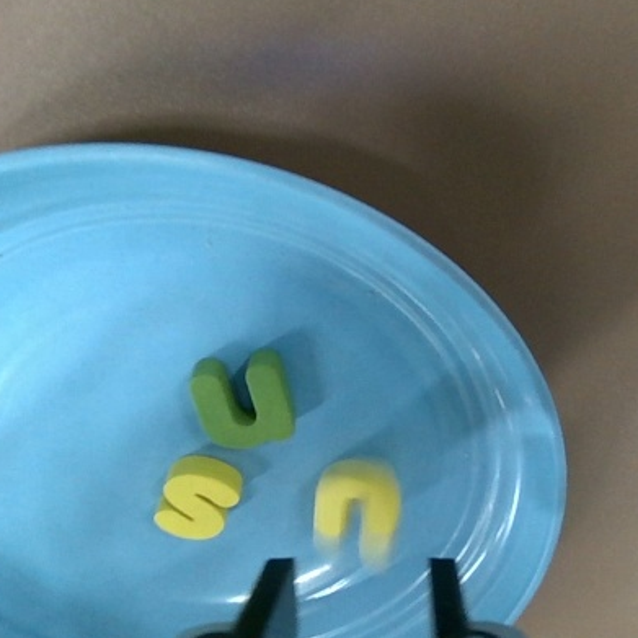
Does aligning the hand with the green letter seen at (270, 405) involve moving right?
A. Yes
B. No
B
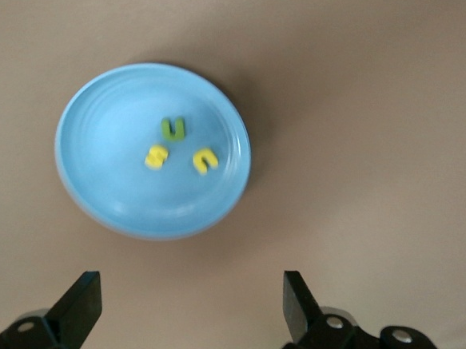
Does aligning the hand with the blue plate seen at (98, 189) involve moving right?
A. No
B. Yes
A
